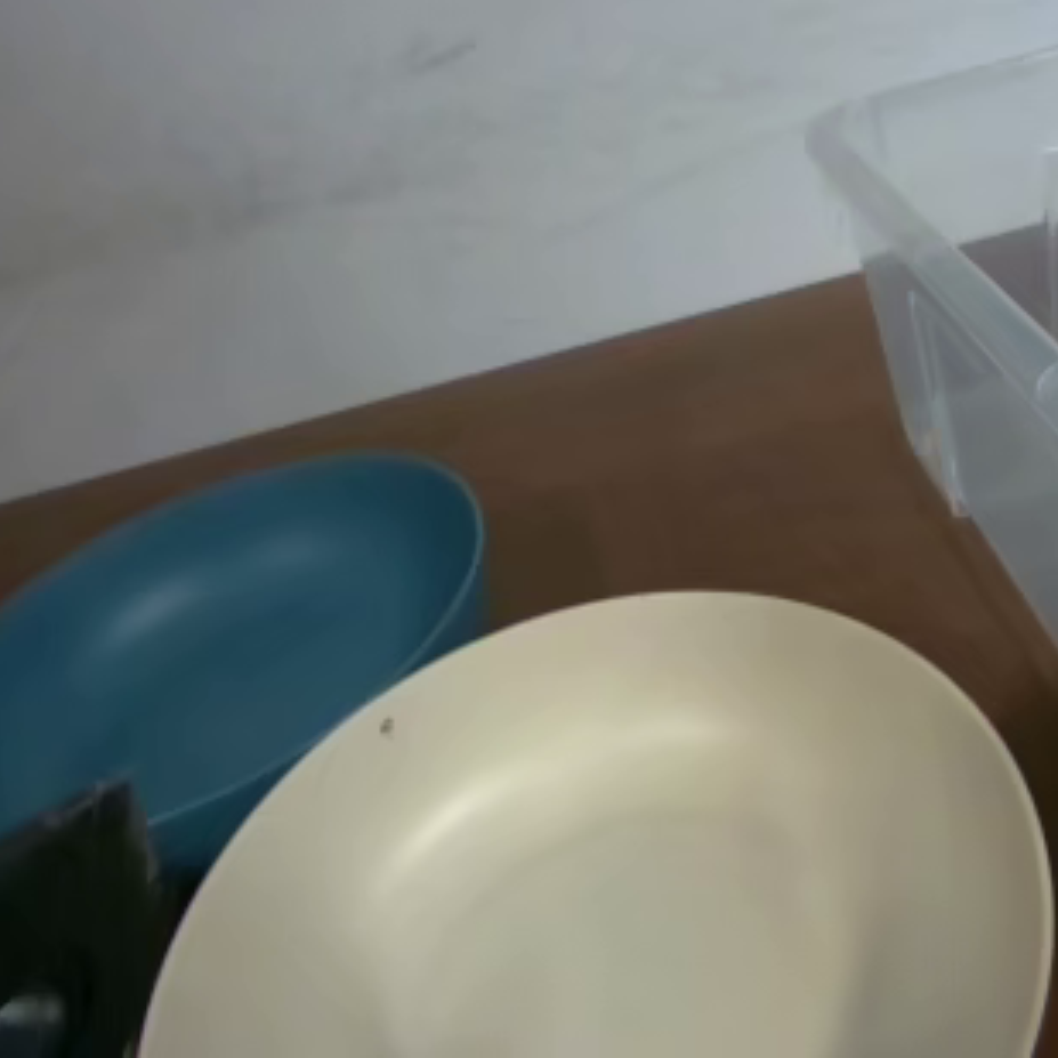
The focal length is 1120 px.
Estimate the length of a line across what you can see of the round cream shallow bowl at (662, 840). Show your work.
Actual size ≈ 19.5 cm
Opposite edges: (244, 825), (1035, 825)
Size in the image = 1035 − 244 = 791 px
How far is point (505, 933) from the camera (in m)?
0.300
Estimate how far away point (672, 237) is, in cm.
61.1
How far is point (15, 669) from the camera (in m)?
0.409
